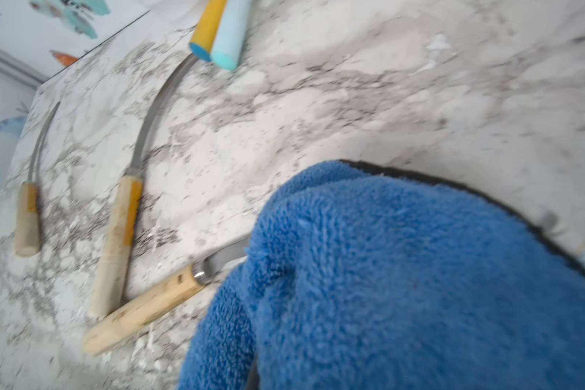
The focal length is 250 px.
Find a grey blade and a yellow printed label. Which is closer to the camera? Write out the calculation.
Grey blade: pixel (48, 122), depth ≈ 45.1 cm
Yellow printed label: pixel (135, 189), depth ≈ 25.2 cm
Compare the depths: 25.2 < 45.1
Closer: yellow printed label
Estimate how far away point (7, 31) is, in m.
0.47
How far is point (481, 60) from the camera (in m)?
0.14
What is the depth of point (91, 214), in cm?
30.2
